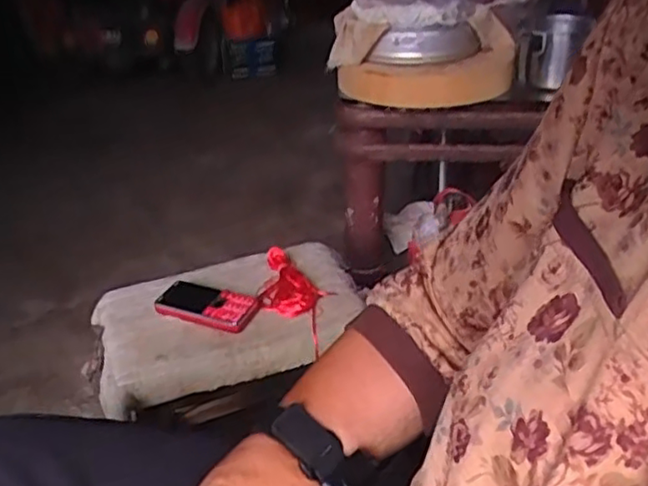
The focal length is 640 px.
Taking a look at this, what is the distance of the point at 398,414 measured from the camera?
15.16 inches

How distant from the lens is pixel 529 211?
0.30m

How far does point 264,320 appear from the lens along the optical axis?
0.76 metres

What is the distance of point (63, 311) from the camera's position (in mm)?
1283

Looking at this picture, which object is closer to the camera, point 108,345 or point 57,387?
point 108,345

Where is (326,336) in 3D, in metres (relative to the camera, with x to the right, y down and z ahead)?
(0.003, 0.110, 0.746)

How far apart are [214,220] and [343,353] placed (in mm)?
1244

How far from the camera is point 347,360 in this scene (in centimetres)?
38.6

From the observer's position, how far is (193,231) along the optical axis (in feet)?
4.88

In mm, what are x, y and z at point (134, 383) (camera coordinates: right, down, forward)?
(-206, 153, 692)

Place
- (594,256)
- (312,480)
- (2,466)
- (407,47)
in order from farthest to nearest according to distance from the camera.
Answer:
(407,47)
(2,466)
(312,480)
(594,256)

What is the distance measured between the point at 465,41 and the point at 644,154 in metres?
0.80

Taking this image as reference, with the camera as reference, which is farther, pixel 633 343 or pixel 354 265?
pixel 354 265

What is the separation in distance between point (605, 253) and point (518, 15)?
1.49 m

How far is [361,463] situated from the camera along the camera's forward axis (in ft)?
1.18

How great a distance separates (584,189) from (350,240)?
0.85 metres

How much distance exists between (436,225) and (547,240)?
668 millimetres

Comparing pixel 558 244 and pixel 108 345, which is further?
pixel 108 345

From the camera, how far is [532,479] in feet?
0.68

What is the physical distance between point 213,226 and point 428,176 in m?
0.54

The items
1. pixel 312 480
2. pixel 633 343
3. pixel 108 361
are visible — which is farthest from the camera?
pixel 108 361

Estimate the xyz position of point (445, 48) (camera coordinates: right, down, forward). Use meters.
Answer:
(0.182, -0.290, 0.950)

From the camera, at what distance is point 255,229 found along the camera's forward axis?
155.8cm
